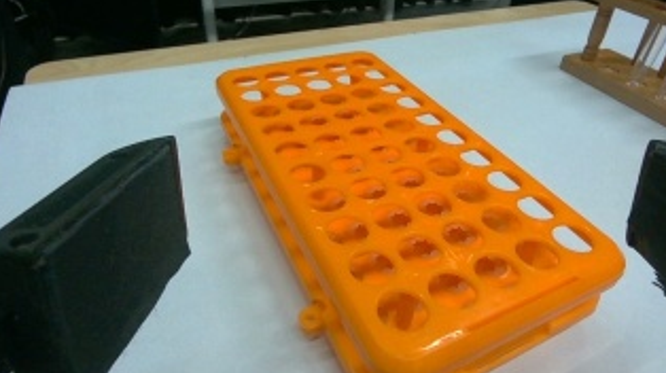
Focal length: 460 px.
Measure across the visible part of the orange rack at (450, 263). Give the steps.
Physical span ≈ 21.3 cm
Edge pixels: (225, 107), (526, 348)
Apparent span = √((526 − 225)² + (348 − 107)²) = 386 px
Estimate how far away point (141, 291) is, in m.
0.072
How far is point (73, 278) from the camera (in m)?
0.059
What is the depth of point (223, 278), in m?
0.235
